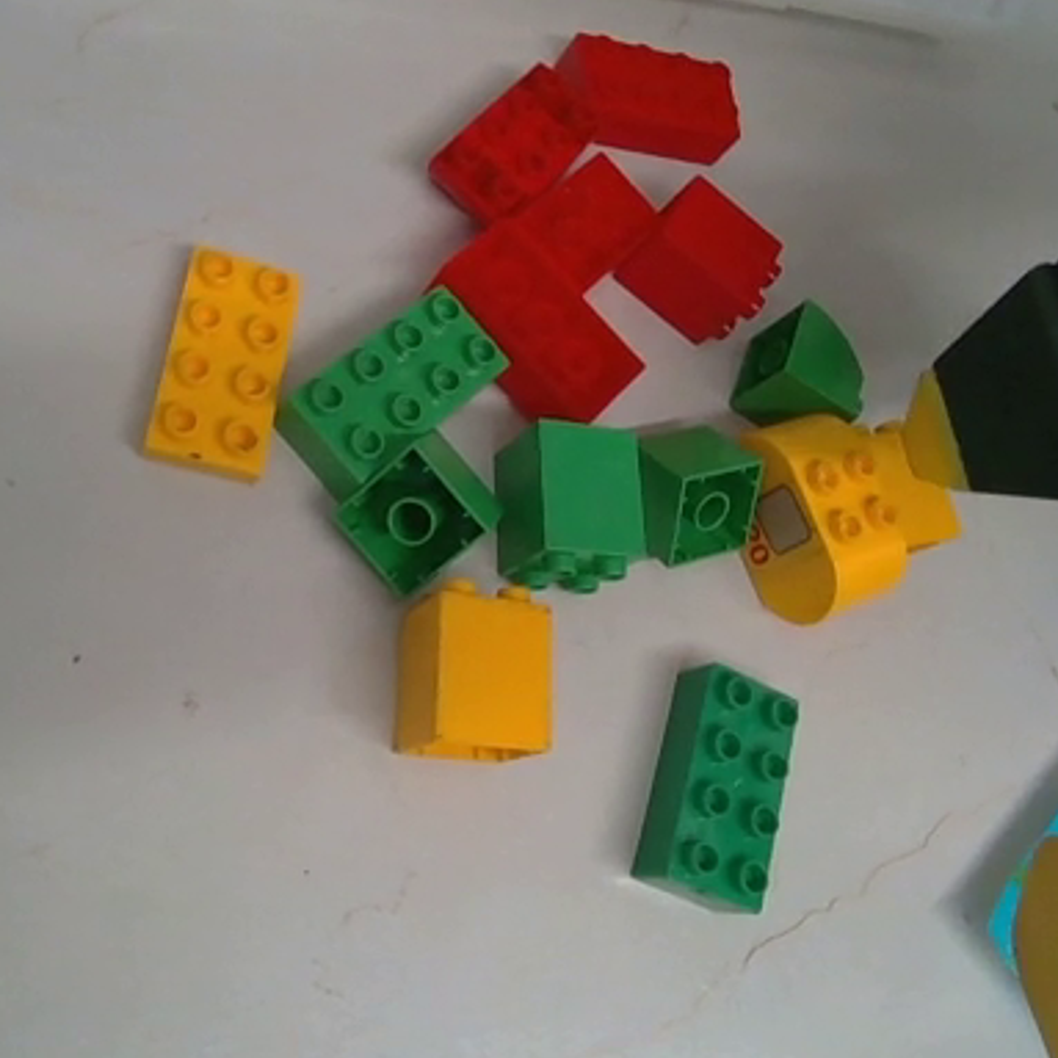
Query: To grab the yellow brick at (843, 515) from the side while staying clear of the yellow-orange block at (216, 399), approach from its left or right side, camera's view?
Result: right
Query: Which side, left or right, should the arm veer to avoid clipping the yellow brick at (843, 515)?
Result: left
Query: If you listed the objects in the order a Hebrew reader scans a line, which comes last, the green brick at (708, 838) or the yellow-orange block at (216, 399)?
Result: the yellow-orange block
